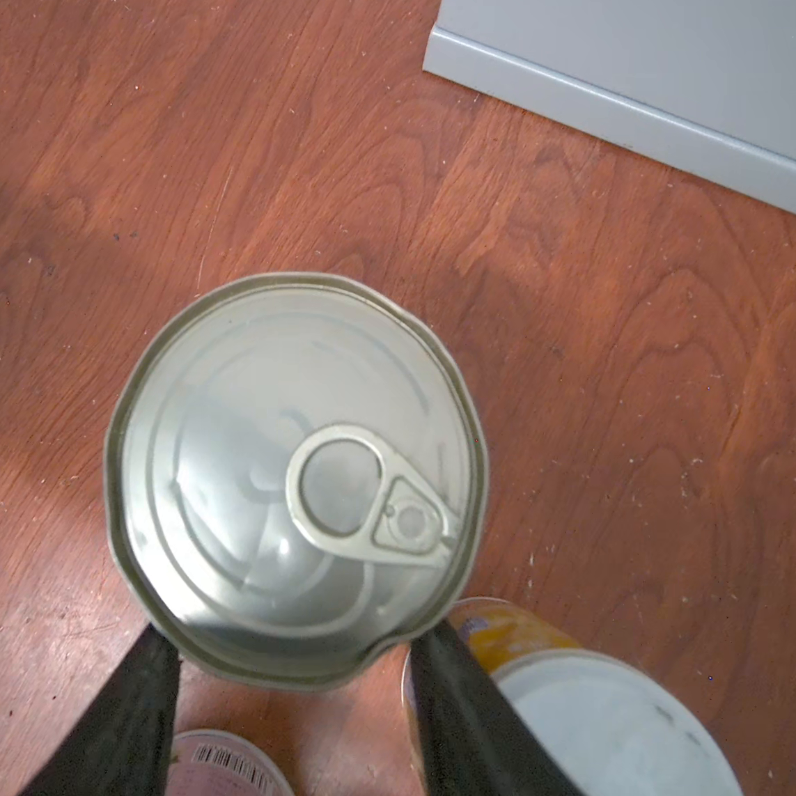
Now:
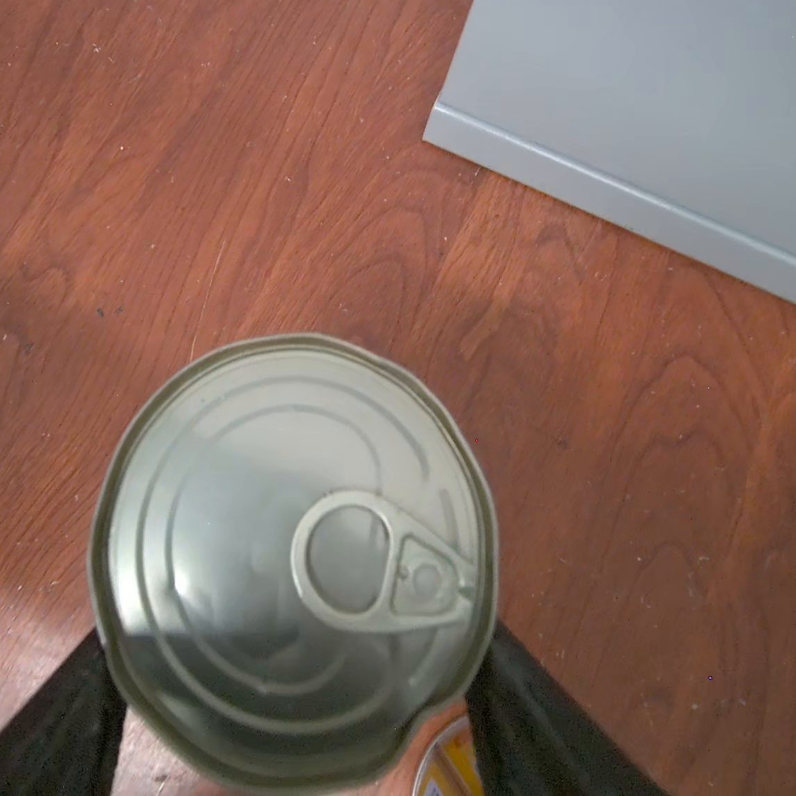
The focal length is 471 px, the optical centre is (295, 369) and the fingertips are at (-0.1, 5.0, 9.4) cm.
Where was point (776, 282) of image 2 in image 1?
[781, 195]
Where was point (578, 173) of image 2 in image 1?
[578, 91]
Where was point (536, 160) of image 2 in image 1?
[535, 81]
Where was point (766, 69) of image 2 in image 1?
out of view
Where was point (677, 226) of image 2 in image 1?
[679, 141]
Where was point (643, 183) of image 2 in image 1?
[644, 98]
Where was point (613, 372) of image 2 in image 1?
[609, 284]
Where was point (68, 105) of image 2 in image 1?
[88, 50]
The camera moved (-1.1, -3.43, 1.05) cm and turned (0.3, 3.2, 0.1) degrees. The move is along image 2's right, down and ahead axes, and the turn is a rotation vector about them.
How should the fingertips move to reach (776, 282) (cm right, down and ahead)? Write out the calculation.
In image 1: (781, 195)
Lens distortion: small
Corrected for the turn = (781, 195) rotated by (-0.3, -3.2, -0.1) degrees = (729, 206)
Parallax in y = 206 - 282 = -76 px
Pixels from centre = 206 - 369 = -163 px
Depth = (focal length * move down - pixels from centre * move ahead) / parallax = (471 * (-3.43) - (-163) * 1.05) / (-76) = (-1615.53 - (-171.15)) / (-76) = -1444.38 / (-76) = 19.0 cm
Right of the camera ≈ 19.6 cm
Down from the camera ≈ -3.3 cm
Offset = (right, down, depth) - fingertips = (19.6, -3.3, 19.0) - (-0.1, 5.0, 9.4) = (19.7, -8.3, 9.6) cm
Between the fingers? no
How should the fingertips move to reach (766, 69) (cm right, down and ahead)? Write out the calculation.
In image 1: out of view, so can't triangulate
Depth by eye ≈ 14.0 cm
Right of the camera ≈ 14.1 cm
Down from the camera ≈ -8.4 cm
Offset = (right, down, depth) - fingertips = (14.1, -8.4, 14.0) - (-0.1, 5.0, 9.4) = (14.2, -13.4, 4.6) cm
Between the fingers? no
